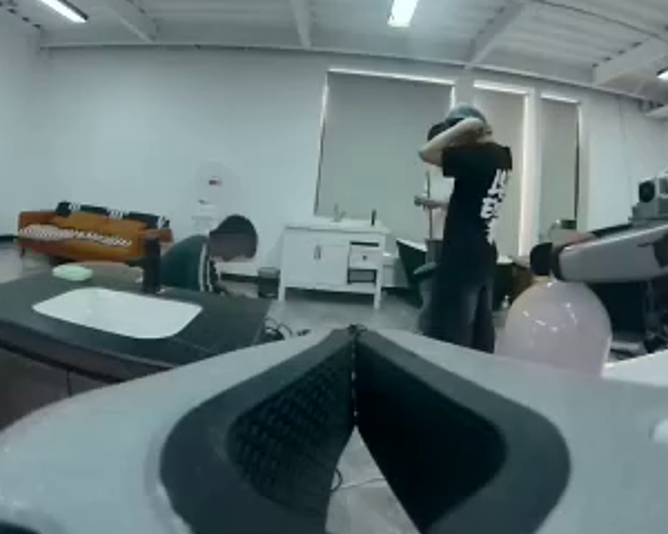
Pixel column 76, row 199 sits 12 feet from the camera.
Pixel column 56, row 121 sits 12 feet from the camera.
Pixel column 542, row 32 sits 8 feet from the camera.
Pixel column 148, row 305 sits 3 feet from the camera.
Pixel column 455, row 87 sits 12 feet from the camera.
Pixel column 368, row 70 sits 11 feet from the camera.
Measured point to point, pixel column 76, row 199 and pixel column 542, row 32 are 19 feet apart.
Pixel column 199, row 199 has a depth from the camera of 11 feet.
